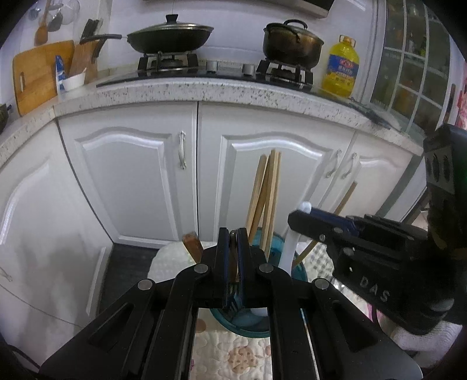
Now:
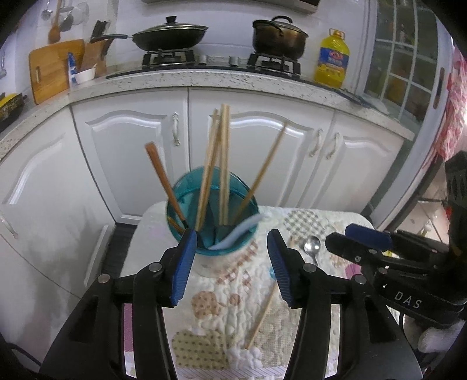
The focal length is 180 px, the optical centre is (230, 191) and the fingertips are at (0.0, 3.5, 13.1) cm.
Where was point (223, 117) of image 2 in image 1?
[274, 161]
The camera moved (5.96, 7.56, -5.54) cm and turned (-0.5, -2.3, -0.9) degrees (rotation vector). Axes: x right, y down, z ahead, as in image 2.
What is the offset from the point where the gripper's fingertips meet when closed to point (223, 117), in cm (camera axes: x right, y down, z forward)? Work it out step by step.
In image 1: (274, 161)
Lens distortion: small
With the camera's turn undone = (274, 161) rotated by (0.5, 2.3, 0.9) degrees = (282, 160)
Shift in x = 282 − 223 = 59 px
Pixels from centre = 282 − 230 = 52 px
Depth = (focal length × move right − pixels from centre × move ahead) / shift = (180 × 5.96 − 52 × (-5.54)) / 59 = (1072.8 − (-288.08)) / 59 = 1360.88 / 59 = 23.1 cm
Right of the camera ≈ -1.0 cm
Down from the camera ≈ -10.0 cm
Offset = (right, down, depth) − fingertips = (-1.0, -10.0, 23.1) − (0.0, 3.5, 13.1) = (-1.0, -13.5, 10.0) cm
Between the fingers? no
